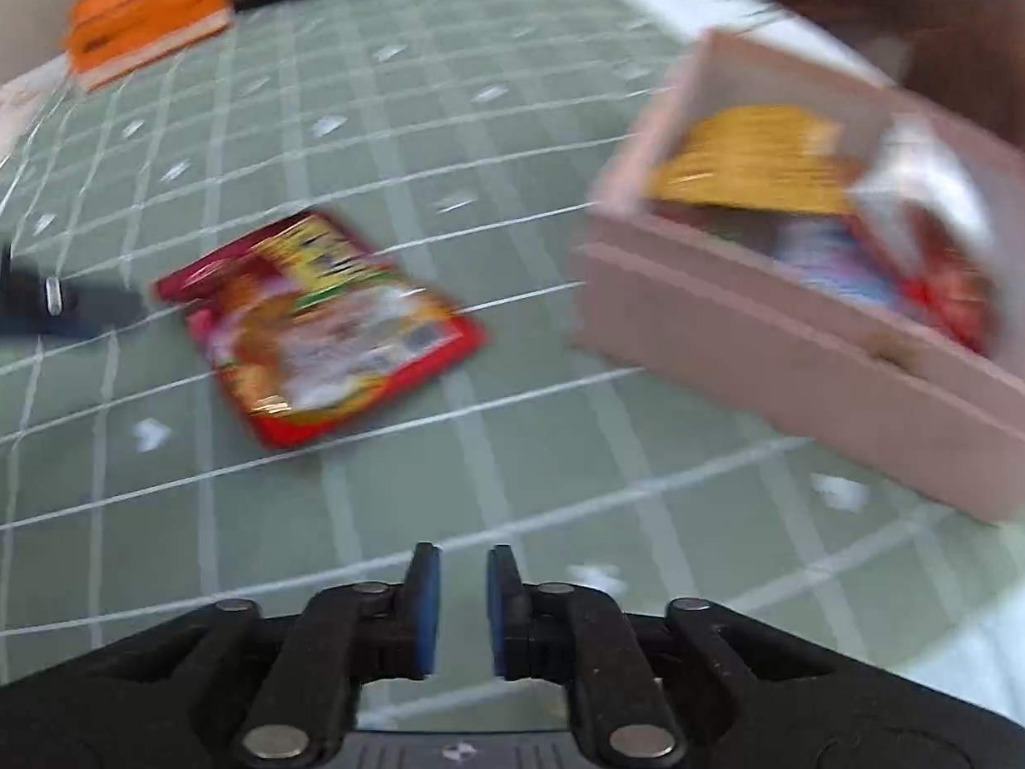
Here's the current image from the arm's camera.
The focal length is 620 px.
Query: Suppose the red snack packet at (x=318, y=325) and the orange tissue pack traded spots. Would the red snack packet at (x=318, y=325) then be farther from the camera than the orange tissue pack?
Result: yes
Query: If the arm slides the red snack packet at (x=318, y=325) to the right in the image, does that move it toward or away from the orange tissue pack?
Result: away from
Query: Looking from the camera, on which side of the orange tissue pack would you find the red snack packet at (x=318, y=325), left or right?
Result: right
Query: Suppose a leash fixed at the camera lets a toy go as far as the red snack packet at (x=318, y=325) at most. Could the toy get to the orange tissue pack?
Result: no
